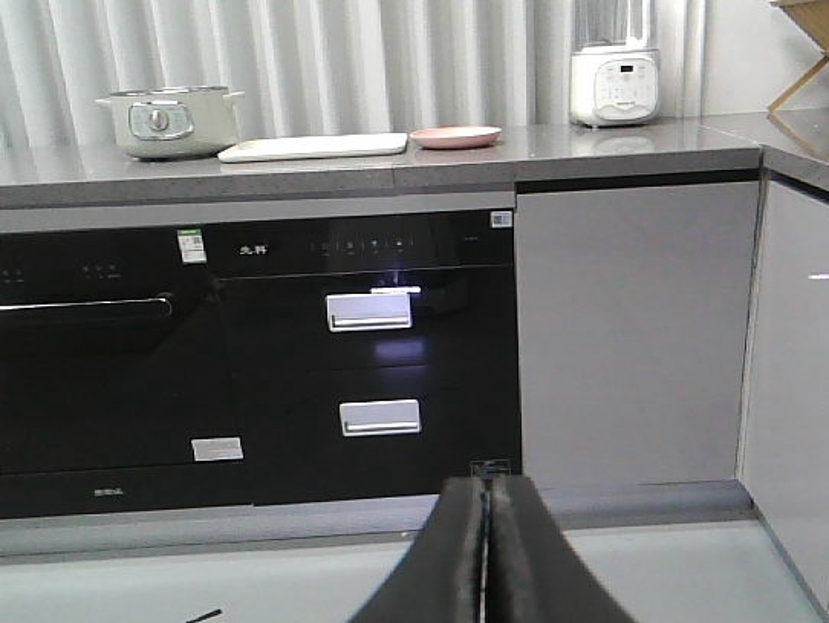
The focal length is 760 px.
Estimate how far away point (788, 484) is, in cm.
141.1
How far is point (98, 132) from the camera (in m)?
1.993
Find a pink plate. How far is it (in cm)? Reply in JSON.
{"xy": [470, 136], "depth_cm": 156.3}
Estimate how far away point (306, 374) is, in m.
1.525
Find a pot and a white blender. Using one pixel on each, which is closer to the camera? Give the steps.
Pot: at (172, 121), depth ≈ 152.6 cm
White blender: at (614, 60), depth ≈ 171.7 cm
Depths: 152.6 < 171.7
Closer to the camera: pot
